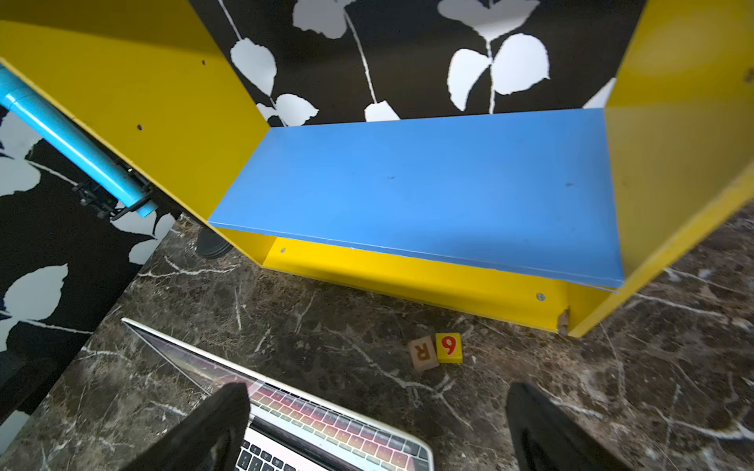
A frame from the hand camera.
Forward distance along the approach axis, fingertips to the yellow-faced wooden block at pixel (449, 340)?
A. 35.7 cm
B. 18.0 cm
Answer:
B.
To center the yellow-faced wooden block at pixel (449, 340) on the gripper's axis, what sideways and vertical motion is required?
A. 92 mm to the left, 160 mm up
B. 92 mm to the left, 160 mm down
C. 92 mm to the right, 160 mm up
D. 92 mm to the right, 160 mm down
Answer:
D.
